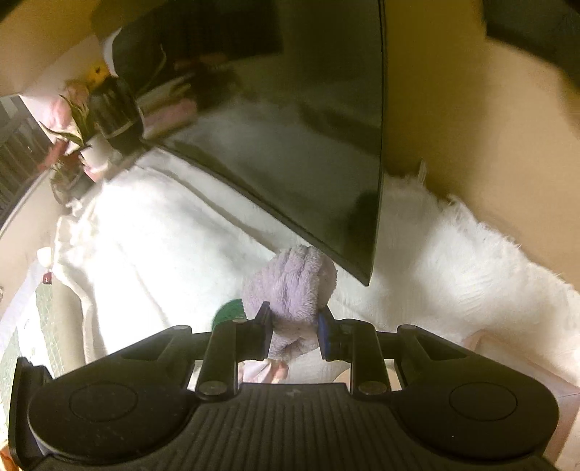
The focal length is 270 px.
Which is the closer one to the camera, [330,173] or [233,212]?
[330,173]

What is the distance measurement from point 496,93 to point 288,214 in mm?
261

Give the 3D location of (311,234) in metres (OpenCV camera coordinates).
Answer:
(0.016, -0.010, 0.307)

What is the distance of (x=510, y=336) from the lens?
23.5cm

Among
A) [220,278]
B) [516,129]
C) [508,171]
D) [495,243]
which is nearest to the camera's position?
[516,129]

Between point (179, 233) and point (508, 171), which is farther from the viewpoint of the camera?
point (179, 233)

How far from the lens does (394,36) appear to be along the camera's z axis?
7.61 inches

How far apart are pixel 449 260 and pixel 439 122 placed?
15.4cm

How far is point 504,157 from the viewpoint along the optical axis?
203mm

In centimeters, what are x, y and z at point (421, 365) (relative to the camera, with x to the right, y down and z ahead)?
(3.3, 3.3, 6.3)

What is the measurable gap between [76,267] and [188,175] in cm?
35.6

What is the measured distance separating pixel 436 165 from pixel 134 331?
51.8 centimetres

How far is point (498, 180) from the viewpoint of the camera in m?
0.225

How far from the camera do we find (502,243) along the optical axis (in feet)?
0.799

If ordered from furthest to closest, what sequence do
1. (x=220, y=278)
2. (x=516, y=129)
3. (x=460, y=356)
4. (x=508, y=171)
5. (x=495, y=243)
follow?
(x=220, y=278) > (x=495, y=243) > (x=508, y=171) > (x=516, y=129) > (x=460, y=356)

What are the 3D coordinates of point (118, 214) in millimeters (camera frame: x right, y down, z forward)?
(-418, -66, 534)

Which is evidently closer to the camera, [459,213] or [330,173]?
[330,173]

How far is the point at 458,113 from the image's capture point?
211mm

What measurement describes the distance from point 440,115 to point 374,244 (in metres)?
0.154

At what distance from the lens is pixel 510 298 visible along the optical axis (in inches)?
9.31

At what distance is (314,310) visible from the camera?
119 millimetres

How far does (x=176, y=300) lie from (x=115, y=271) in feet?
0.717

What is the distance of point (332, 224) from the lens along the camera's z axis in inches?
10.26
